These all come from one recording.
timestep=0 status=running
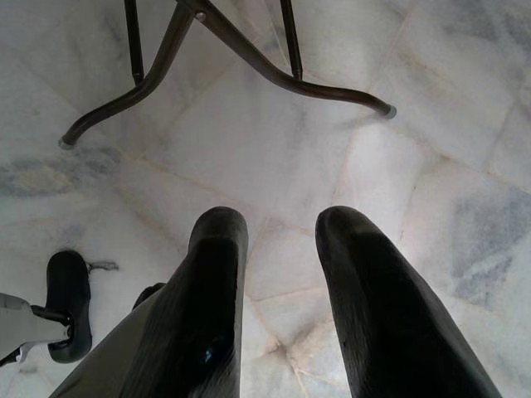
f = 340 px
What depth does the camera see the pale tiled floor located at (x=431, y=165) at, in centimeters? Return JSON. {"result_cm": 66.4}
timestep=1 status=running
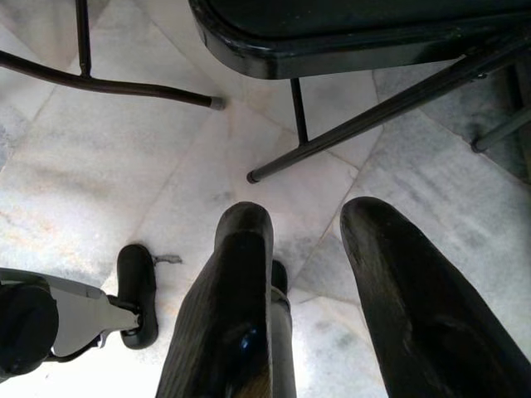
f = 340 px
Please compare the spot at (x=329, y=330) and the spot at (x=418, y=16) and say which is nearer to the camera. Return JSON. {"result": "spot at (x=418, y=16)"}
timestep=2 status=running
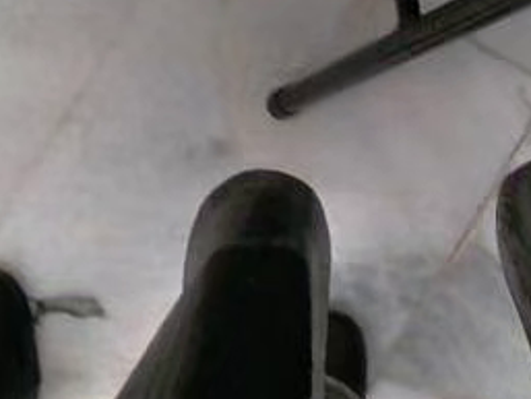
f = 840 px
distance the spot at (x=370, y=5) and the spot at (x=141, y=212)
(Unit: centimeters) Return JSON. {"result_cm": 24.1}
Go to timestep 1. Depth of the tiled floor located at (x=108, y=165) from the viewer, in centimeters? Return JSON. {"result_cm": 68.5}
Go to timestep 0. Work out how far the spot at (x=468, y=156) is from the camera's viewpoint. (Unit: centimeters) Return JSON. {"result_cm": 66.8}
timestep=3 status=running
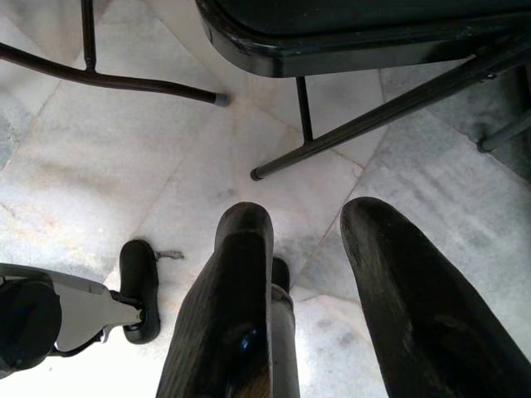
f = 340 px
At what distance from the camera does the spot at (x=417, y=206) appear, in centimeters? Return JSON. {"result_cm": 64.3}
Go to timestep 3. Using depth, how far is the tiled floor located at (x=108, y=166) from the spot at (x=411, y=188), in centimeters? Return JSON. {"result_cm": 59.6}
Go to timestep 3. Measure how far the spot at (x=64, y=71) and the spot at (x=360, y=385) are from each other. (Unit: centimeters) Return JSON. {"result_cm": 72.7}
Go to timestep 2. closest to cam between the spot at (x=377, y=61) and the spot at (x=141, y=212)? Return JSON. {"result": "spot at (x=377, y=61)"}
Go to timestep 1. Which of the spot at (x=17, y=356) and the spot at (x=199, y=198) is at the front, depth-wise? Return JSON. {"result": "spot at (x=17, y=356)"}
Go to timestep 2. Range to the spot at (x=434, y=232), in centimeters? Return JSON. {"result_cm": 64.1}
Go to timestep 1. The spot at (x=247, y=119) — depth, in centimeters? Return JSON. {"result_cm": 67.5}
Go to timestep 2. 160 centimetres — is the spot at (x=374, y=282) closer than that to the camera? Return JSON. {"result": true}
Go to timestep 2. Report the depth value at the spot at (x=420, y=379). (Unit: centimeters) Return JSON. {"result_cm": 64.0}
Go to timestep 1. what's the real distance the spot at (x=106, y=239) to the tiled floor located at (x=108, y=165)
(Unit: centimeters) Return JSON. {"result_cm": 14.8}
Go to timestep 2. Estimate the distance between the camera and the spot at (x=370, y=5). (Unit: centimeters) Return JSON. {"result_cm": 65.2}
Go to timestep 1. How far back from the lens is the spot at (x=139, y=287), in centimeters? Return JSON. {"result_cm": 62.0}
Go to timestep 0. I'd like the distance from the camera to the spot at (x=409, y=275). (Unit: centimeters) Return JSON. {"result_cm": 6.7}
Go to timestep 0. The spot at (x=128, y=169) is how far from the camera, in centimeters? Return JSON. {"result_cm": 64.0}
